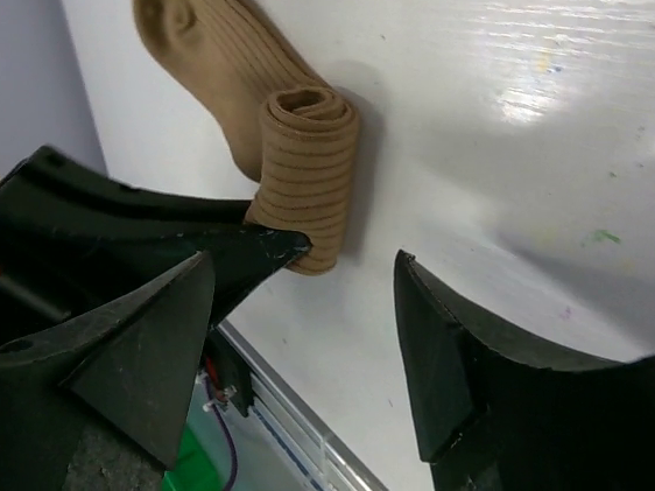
TCP to the brown sock at (289, 128) along tool axis: 5.3 cm.
the brown sock at (289, 128) offset left or right: Left 0.6 cm.
